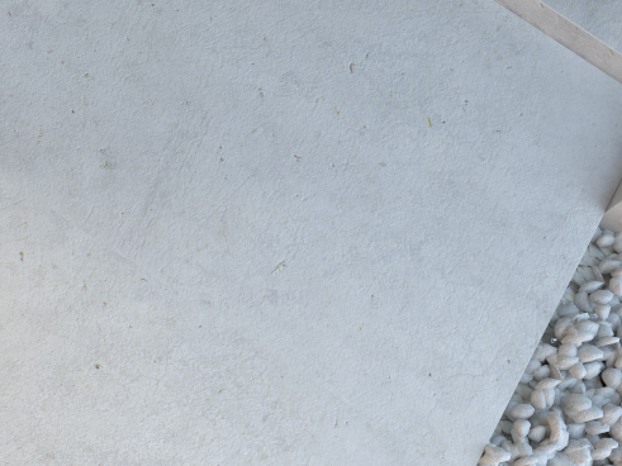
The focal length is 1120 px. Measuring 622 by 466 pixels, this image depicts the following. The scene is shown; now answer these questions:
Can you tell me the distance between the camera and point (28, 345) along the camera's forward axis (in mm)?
1705

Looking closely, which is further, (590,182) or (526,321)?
(590,182)

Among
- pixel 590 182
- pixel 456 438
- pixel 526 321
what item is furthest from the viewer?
pixel 590 182

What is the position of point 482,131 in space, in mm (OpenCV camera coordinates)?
(307, -182, 2120)

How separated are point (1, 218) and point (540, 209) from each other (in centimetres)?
96

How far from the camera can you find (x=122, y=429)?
170 centimetres

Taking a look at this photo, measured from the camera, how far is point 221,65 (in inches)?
79.0

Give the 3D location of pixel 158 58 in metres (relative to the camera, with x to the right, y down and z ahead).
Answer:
(-0.27, -0.30, 1.98)

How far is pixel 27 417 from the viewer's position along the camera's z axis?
5.44ft

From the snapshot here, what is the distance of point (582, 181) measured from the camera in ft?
7.03

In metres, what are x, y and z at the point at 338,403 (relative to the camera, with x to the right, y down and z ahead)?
(0.05, 0.28, 1.83)

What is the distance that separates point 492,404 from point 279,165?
55 centimetres

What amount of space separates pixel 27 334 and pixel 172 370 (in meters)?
0.24

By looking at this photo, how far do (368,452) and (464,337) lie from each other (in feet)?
0.91

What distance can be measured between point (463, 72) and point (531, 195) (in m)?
0.26

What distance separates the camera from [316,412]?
1.81 meters

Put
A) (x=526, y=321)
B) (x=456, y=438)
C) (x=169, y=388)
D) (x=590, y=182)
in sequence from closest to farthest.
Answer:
(x=169, y=388) → (x=456, y=438) → (x=526, y=321) → (x=590, y=182)

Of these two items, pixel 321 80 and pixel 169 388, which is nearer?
pixel 169 388

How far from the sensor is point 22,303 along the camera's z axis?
68.0 inches

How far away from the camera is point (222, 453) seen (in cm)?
173

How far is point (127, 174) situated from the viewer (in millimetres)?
1869

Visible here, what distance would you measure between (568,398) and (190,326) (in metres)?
0.67
